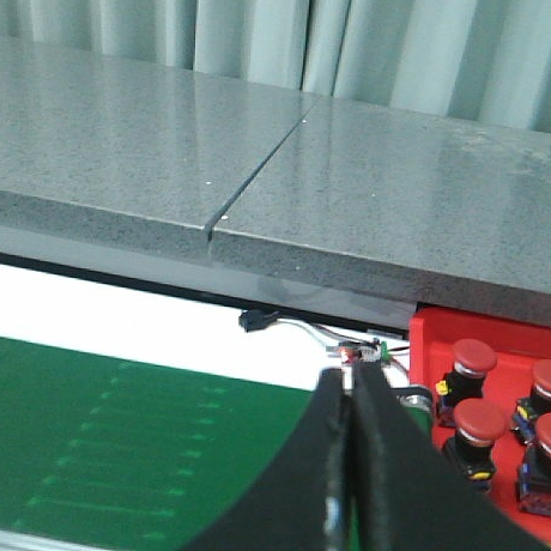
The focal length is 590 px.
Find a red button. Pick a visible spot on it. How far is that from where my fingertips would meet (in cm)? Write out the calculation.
Where the fingertips would meet: at (360, 411), depth ≈ 11.7 cm
Red button: at (480, 418), depth ≈ 42.6 cm
Forward = object depth − fingertip depth = 42.6 − 11.7 = 30.9 cm
Right of the fingertips ≈ 9.5 cm
Down from the fingertips ≈ 9.0 cm
Straight-line distance = √(forward² + right² + down²) = √(30.9² + 9.5² + 9.0²) = 33.6 cm
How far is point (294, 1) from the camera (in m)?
1.069
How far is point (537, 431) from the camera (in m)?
0.429
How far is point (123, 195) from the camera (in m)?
0.626
